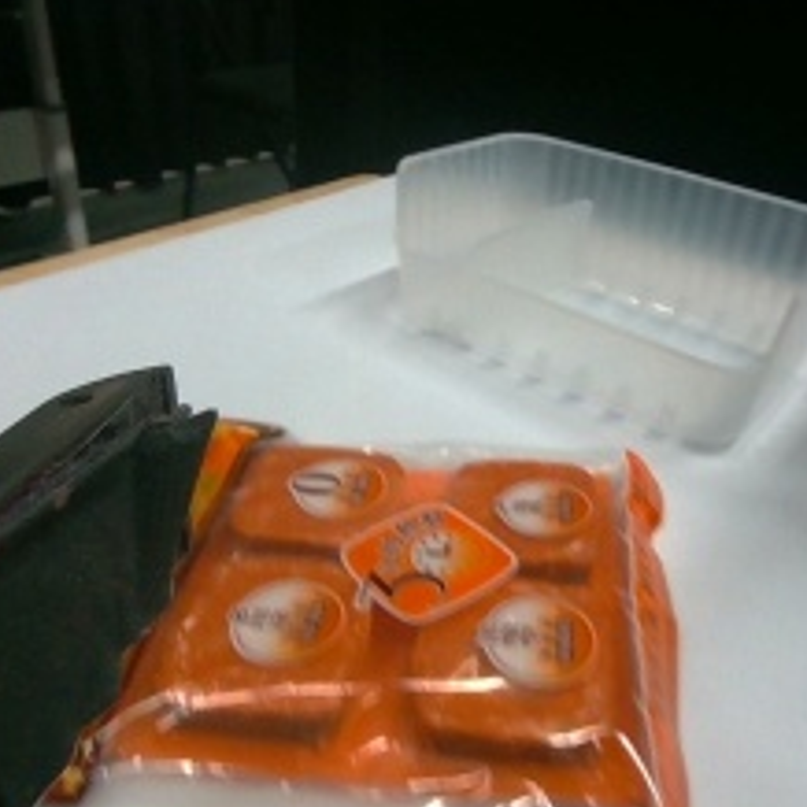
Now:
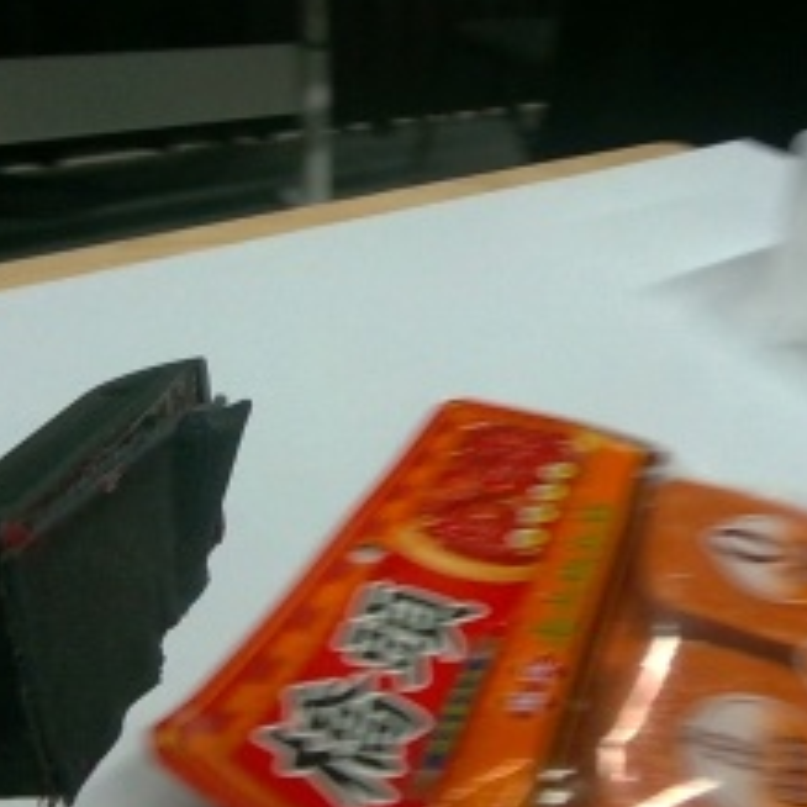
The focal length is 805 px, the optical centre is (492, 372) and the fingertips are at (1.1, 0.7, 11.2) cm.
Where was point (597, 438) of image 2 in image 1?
[227, 427]
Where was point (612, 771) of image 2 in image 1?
[175, 647]
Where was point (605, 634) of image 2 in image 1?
[199, 561]
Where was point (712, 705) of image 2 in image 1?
[260, 592]
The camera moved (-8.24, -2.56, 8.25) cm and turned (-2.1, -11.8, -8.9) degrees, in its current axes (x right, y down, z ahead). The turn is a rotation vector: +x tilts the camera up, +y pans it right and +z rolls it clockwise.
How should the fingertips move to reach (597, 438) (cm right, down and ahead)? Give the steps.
Same point in image 1: (227, 427)
Lens distortion: small
Without the rotation = (227, 427) rotated by (2.1, 11.8, 8.9) degrees = (398, 368)
Disparity in x = 398 - 597 = -199 px
Pixels from centre = 398 - 492 = -94 px
Depth = (focal length * move right - pixels from centre * move ahead) / disparity = (805 * (-8.24) - (-94) * 8.25) / (-199) = (-6633.2 - (-775.5)) / (-199) = -5857.7 / (-199) = 29.4 cm
Right of the camera = (x - centre x) * depth / focal length = (597 - 492) * 29.4 / 805 = 3.8 cm
Down from the camera = (y - centre y) * depth / focal length = (438 - 372) * 29.4 / 805 = 2.4 cm
From the fingertips = (right, down, depth) - fingertips = (3.8, 2.4, 29.4) - (1.1, 0.7, 11.2) = (2.7, 1.7, 18.2) cm
Between the fingers? no
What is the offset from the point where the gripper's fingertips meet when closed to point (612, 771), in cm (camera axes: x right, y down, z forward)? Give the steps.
Same point in image 1: (175, 647)
Lens distortion: small
Without the rotation = (175, 647) rotated by (2.1, 11.8, 8.9) degrees = (323, 563)
Disparity in x = 323 - 612 = -289 px
Pixels from centre = 323 - 492 = -169 px
Depth = (focal length * move right - pixels from centre * move ahead) / disparity = (805 * (-8.24) - (-169) * 8.25) / (-289) = (-6633.2 - (-1394.25)) / (-289) = -5238.95 / (-289) = 18.1 cm
Right of the camera = (x - centre x) * depth / focal length = (612 - 492) * 18.1 / 805 = 2.7 cm
Down from the camera = (y - centre y) * depth / focal length = (771 - 372) * 18.1 / 805 = 9.0 cm
From the fingertips = (right, down, depth) - fingertips = (2.7, 9.0, 18.1) - (1.1, 0.7, 11.2) = (1.6, 8.3, 6.9) cm
Between the fingers? no
